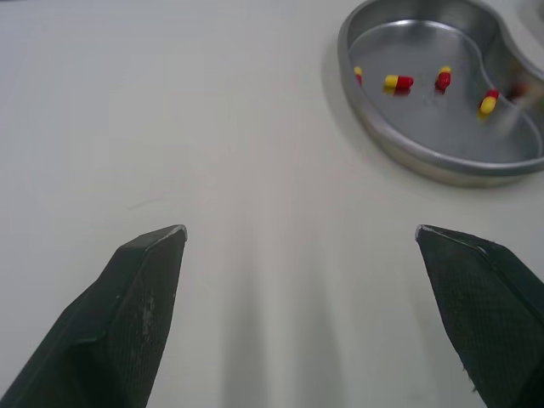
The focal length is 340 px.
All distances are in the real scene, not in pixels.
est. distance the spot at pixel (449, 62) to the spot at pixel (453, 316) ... 22 centimeters
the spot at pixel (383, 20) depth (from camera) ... 25 centimeters
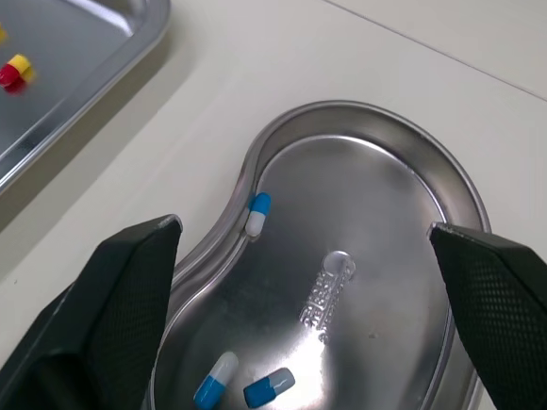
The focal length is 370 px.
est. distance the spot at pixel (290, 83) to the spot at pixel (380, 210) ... 9 centimeters
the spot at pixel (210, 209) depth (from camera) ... 17 centimeters
